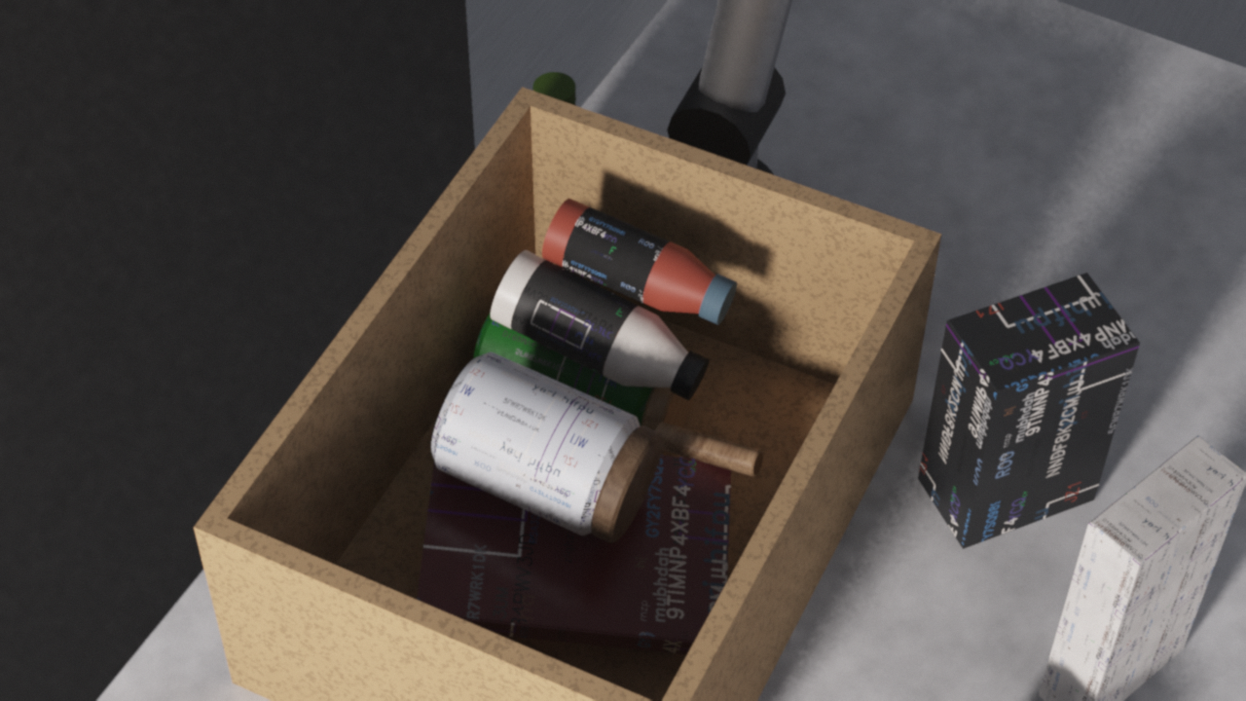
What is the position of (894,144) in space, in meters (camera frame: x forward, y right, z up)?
(1.696, 0.207, 0.157)

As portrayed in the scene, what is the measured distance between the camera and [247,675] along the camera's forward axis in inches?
54.04

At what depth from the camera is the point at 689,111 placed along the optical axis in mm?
1528

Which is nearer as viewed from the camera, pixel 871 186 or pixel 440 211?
pixel 440 211

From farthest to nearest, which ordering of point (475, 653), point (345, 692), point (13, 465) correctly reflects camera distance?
point (13, 465) → point (345, 692) → point (475, 653)

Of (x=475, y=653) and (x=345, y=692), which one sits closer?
(x=475, y=653)

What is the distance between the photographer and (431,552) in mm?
1369

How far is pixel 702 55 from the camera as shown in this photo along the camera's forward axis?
175.8 centimetres

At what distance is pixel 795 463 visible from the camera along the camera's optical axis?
1.29 metres

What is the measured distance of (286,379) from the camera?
85.22 inches

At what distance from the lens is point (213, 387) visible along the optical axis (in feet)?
6.68

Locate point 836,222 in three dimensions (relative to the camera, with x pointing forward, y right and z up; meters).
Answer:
(1.424, 0.137, 0.082)

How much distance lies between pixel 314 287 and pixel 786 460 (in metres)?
0.77

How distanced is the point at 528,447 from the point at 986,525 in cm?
32.1

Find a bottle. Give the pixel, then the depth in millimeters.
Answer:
[594,327], 1420 millimeters

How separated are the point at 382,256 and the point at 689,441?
35.05 inches

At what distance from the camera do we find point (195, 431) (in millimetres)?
2038

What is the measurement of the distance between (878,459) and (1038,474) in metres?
0.12
